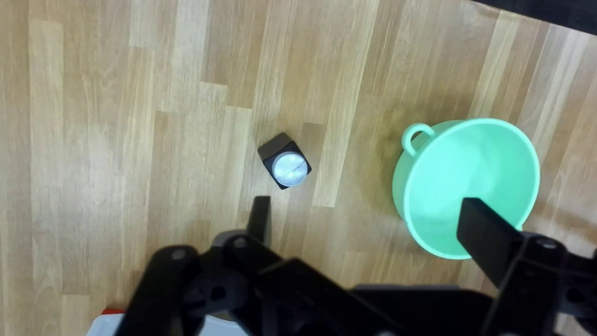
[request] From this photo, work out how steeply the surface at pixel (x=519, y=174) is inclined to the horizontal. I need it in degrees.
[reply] 74°.
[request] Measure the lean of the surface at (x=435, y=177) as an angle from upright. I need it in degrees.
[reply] 85°.
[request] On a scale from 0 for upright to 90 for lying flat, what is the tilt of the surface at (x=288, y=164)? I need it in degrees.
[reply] 80°.
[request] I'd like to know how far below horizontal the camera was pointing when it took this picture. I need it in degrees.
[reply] 71°.
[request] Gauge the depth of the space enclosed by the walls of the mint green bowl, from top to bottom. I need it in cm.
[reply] 5.8 centimetres.
